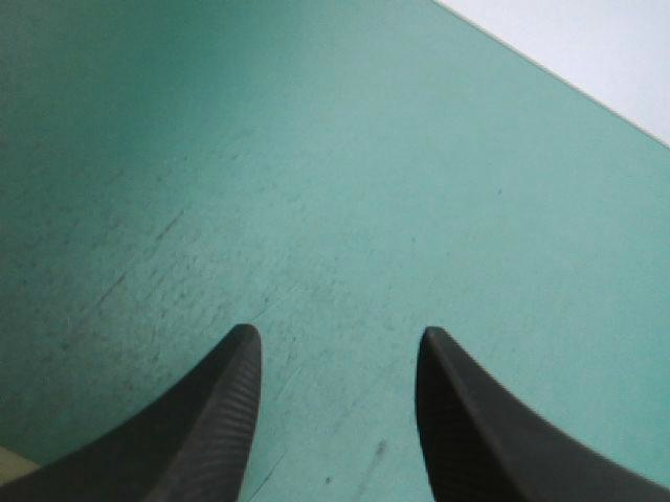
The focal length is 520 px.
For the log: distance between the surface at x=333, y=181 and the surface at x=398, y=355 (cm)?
approx 13.0 centimetres
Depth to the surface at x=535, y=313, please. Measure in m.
The camera is 0.383 metres from the surface at x=535, y=313.
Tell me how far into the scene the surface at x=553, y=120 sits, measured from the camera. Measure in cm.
About 44.7 centimetres.
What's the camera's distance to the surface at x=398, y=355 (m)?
Its depth is about 0.348 metres.
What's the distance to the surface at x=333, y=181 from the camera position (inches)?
That's 14.8 inches.
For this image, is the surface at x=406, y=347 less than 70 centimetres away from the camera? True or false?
true
